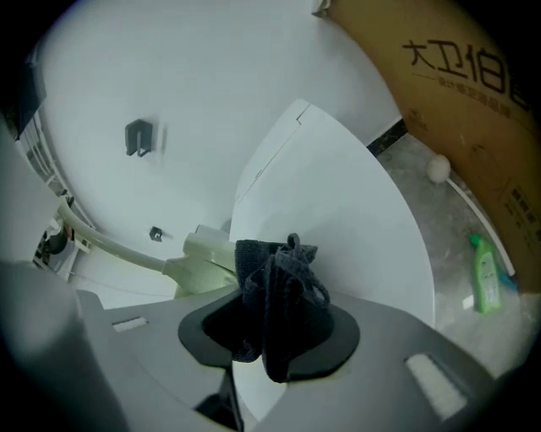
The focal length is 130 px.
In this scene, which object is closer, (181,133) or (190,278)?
(190,278)

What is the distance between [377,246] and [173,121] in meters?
0.757

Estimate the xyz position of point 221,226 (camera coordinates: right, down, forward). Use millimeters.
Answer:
(-437, 67, 1081)

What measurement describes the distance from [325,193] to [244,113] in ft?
1.682

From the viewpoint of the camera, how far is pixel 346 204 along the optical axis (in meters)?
0.104

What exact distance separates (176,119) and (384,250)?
0.751 metres

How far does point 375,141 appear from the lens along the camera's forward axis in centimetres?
45.7

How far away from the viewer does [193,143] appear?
0.503 m

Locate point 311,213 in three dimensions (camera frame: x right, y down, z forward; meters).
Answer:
(0.045, -0.006, 0.136)

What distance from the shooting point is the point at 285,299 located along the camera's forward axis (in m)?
0.074

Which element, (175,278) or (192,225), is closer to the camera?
(175,278)

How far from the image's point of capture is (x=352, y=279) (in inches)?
3.12

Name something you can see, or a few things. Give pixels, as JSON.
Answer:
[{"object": "bunched dark cloth", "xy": [276, 268]}]

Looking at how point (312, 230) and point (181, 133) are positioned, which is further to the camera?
point (181, 133)

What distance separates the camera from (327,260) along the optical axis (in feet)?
0.338

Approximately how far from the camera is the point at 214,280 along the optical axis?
130mm

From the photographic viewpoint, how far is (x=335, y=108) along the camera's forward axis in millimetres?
383

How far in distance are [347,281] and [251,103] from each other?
0.590m
